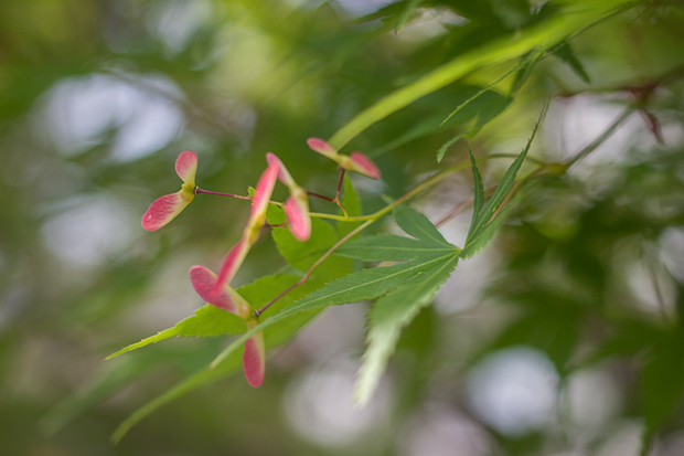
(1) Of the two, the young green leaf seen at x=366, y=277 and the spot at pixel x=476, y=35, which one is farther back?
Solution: The spot at pixel x=476, y=35.
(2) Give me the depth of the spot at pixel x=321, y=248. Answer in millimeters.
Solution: 148 millimeters.
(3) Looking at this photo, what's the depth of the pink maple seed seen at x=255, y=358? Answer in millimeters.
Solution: 126 millimeters.
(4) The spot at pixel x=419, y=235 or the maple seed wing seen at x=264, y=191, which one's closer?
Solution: The maple seed wing seen at x=264, y=191.
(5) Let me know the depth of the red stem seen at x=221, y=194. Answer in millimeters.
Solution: 130 millimeters.
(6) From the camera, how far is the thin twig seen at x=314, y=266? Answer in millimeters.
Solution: 137 millimeters.
